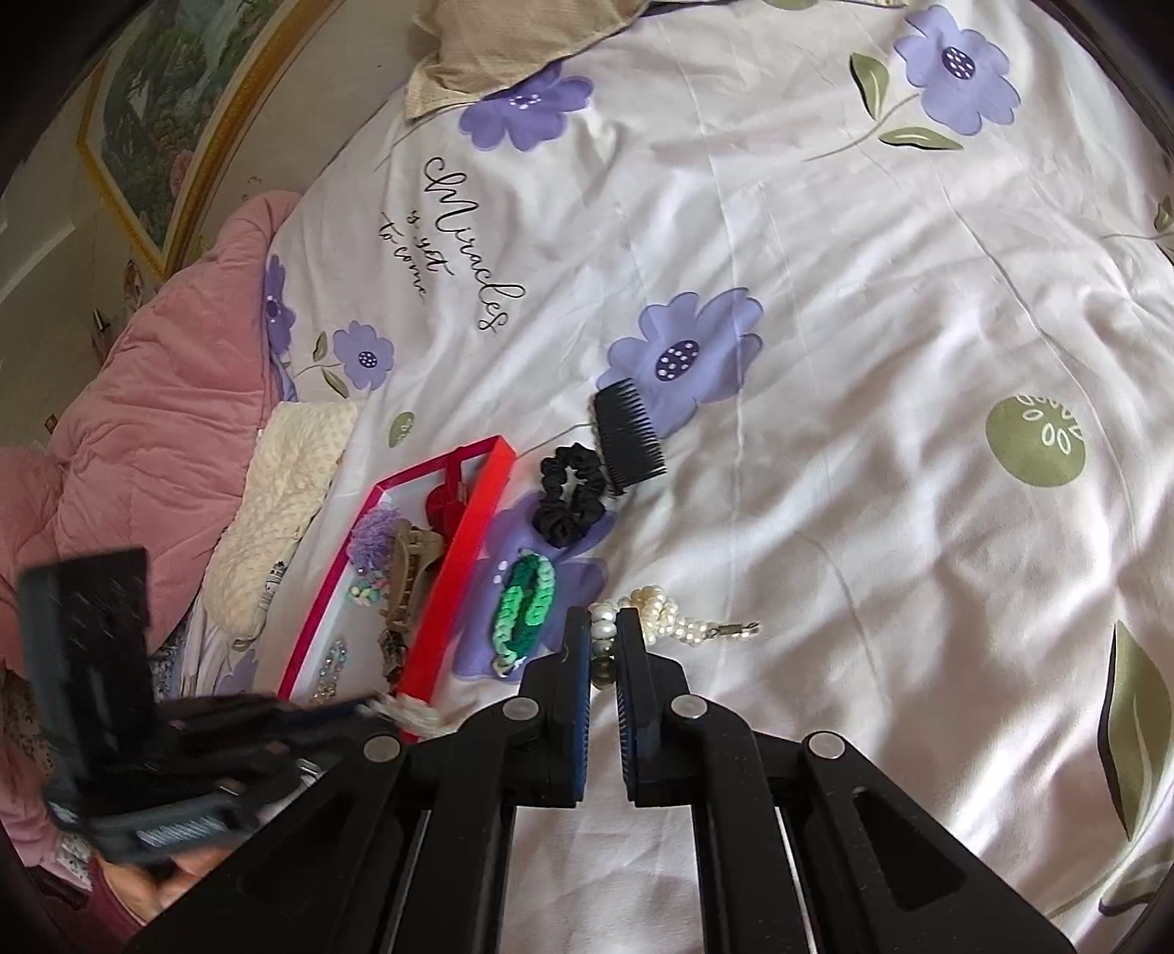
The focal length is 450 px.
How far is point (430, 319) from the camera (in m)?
0.562
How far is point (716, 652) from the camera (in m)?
0.207
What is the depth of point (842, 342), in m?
0.273
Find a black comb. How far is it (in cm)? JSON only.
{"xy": [629, 445], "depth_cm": 35.4}
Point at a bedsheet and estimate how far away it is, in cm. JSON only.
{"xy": [866, 249], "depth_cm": 29.4}
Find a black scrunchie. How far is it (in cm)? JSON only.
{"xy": [560, 521], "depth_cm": 31.5}
